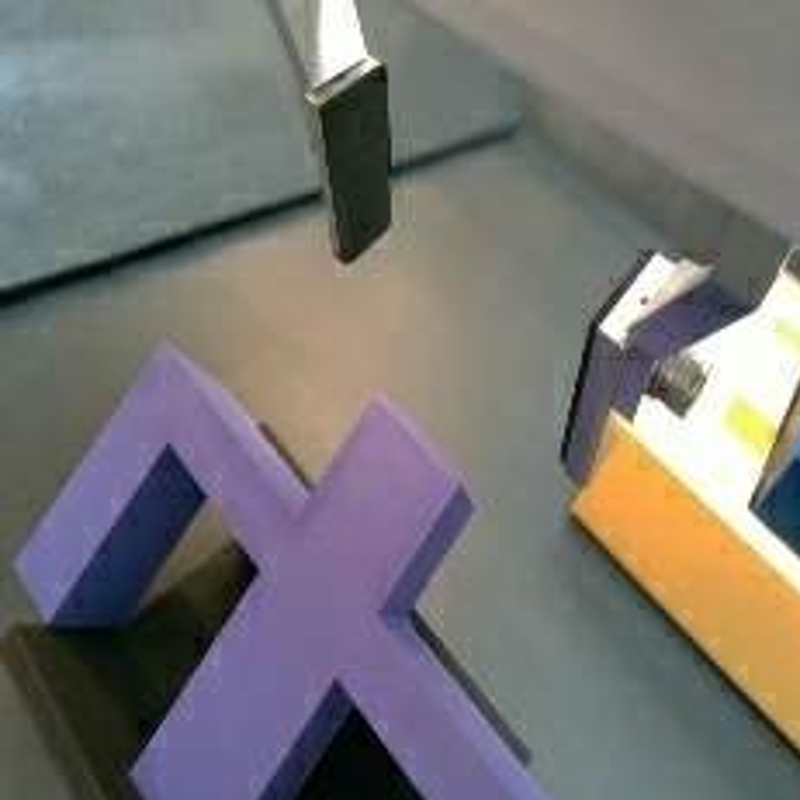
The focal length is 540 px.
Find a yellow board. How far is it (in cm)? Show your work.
Location: (767, 638)
Edges: (714, 657), (789, 585)
Apparent size = √((789 − 714)² + (657 − 585)²) = 104 px
Real size ≈ 4.4 cm
Depth = focal length × real size / apparent size = 540 × 4.4 / 104 = 22.8 cm
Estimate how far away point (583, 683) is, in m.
0.227
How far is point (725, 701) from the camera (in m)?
0.241
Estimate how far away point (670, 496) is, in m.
0.235
